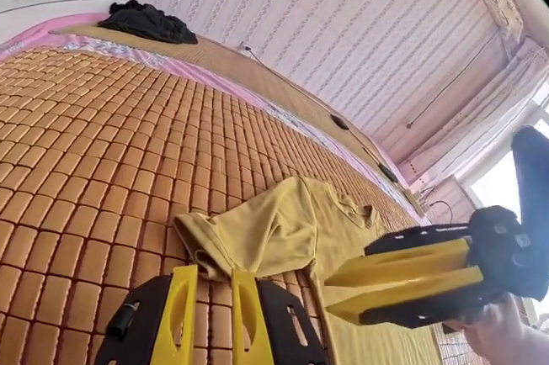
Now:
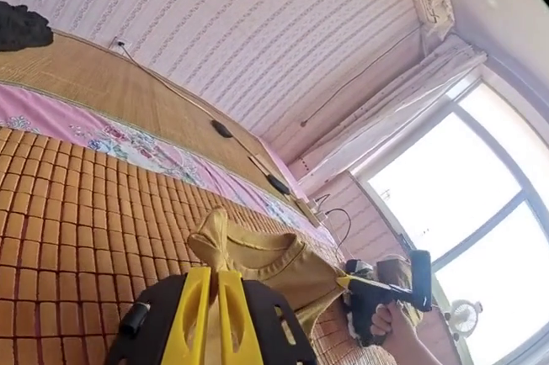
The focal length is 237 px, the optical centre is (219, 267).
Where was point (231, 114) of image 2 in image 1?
[345, 113]
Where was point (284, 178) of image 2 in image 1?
[392, 170]
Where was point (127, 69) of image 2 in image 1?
[256, 67]
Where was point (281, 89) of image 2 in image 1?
[387, 92]
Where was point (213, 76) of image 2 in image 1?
[327, 78]
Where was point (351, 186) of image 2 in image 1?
[455, 189]
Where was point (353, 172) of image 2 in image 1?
[457, 177]
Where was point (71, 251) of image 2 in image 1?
[271, 152]
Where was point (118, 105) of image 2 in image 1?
[266, 91]
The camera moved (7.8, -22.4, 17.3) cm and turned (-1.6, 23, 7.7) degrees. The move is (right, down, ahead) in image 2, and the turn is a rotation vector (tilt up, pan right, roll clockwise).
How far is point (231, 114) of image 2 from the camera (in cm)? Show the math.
Match in image 1: (345, 113)
Lens distortion: too large to triangulate
Depth: about 149.8 cm
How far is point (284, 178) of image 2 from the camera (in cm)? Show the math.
Match in image 1: (392, 170)
Lens distortion: too large to triangulate
Depth: about 134.1 cm
